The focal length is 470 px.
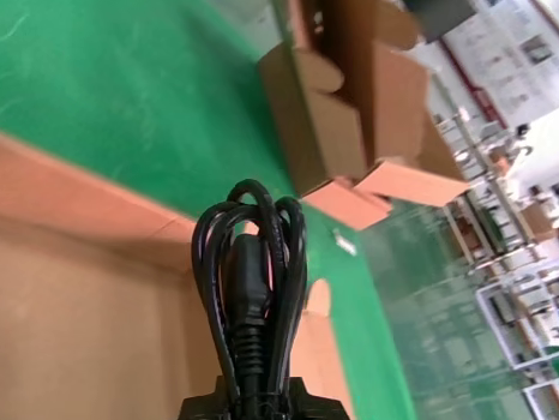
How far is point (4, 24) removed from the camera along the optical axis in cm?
31.5

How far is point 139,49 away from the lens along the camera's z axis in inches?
17.74

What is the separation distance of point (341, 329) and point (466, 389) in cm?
322.9

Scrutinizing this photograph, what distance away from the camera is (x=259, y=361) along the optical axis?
136 millimetres

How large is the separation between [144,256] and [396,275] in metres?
3.125

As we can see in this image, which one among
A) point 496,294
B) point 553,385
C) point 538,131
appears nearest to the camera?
point 553,385

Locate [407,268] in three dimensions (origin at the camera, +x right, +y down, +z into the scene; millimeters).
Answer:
(949, 437, 3571)

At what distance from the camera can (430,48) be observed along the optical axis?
22.856 ft

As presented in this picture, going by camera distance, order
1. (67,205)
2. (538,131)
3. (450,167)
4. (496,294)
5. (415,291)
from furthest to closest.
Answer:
(538,131) → (496,294) → (415,291) → (450,167) → (67,205)

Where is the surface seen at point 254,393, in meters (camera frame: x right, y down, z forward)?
(-0.007, 0.052, 0.131)

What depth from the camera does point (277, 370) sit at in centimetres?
13.5

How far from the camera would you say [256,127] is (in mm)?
598

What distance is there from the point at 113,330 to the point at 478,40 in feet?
23.964

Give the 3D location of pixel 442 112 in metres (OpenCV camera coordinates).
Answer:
(2.199, -1.325, 6.582)

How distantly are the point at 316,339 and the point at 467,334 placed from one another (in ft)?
13.081

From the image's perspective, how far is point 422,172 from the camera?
2.000 feet

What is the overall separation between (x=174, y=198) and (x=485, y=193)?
569.1 cm

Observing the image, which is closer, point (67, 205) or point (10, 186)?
point (10, 186)

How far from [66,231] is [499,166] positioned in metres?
6.060

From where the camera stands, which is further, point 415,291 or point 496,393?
point 496,393

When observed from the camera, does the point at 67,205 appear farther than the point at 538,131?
No

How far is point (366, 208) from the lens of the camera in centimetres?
65.9

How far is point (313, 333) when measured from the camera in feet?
1.497
